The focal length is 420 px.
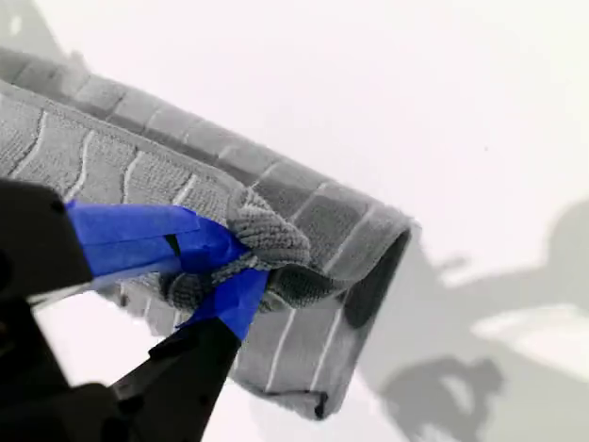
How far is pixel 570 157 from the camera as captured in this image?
0.523 ft

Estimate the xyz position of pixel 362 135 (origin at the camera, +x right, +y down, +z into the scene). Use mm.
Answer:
(30, -38, 188)

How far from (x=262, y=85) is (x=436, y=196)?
0.095 metres

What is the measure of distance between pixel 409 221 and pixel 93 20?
0.660ft

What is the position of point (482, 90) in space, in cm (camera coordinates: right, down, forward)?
(7.5, -5.2, 16.9)

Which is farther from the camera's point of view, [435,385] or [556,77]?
[435,385]

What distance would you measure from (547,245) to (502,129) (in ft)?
0.160

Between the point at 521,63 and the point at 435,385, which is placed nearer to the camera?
the point at 521,63

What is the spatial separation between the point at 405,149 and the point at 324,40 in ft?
0.198

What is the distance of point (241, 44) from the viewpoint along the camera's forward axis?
202 millimetres

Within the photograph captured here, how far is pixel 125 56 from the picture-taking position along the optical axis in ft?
0.756

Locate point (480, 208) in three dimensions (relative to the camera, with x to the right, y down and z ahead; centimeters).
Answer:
(7.7, -0.5, 17.6)

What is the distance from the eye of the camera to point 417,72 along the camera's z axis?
17.6 centimetres

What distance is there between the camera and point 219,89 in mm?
212

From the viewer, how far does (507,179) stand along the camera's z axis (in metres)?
0.171

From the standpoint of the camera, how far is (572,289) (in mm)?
165

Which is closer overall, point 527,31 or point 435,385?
point 527,31

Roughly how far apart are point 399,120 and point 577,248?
8.5 centimetres

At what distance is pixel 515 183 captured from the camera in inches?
6.67

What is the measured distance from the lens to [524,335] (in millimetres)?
177

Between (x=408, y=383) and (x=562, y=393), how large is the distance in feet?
0.207
